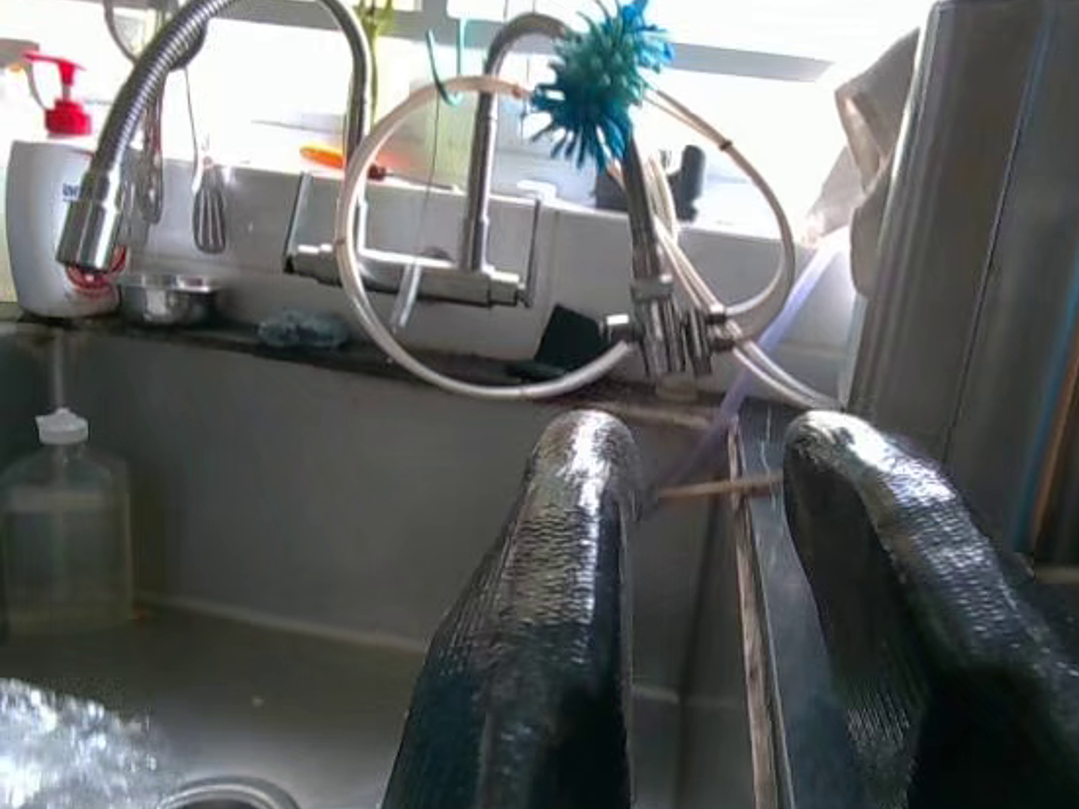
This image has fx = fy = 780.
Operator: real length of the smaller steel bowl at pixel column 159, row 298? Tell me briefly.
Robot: Looks like 7 cm.
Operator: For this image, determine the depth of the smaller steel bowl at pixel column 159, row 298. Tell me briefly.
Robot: About 60 cm from the camera.
